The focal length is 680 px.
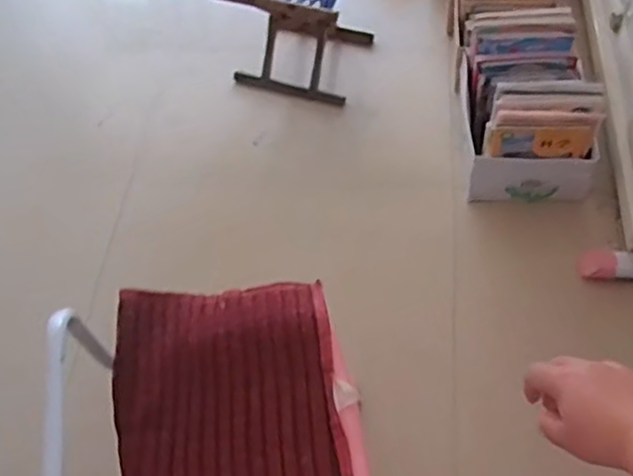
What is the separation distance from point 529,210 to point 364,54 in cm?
65.9

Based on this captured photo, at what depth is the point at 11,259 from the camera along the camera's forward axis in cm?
165.8

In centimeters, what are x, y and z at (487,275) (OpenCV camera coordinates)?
(39.6, 8.6, 155.0)

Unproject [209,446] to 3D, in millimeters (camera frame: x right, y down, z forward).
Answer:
(-157, 307, 1025)

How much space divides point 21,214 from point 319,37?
2.827 ft

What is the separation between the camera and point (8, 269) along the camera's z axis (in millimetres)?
1649

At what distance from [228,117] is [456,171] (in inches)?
24.71

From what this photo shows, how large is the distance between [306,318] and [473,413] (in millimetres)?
487

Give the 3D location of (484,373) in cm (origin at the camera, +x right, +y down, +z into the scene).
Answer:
(35.5, 28.3, 142.0)

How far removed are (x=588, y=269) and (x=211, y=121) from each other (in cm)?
103.1

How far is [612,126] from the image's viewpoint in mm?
1615

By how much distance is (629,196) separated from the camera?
4.856 ft

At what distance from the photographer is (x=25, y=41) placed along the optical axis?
2.450 m

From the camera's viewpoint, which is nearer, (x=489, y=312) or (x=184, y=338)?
(x=184, y=338)

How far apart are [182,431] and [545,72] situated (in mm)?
1102

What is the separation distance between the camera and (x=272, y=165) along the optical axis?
70.94 inches

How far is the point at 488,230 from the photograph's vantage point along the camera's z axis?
1.581 meters

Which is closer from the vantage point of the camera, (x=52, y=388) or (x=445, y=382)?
(x=52, y=388)

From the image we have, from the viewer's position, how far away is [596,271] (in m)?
1.523

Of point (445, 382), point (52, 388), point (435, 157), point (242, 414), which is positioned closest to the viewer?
point (52, 388)

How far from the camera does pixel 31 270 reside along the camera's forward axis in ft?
5.520

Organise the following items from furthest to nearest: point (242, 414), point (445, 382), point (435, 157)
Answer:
point (435, 157), point (445, 382), point (242, 414)

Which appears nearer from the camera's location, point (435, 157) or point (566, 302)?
point (566, 302)
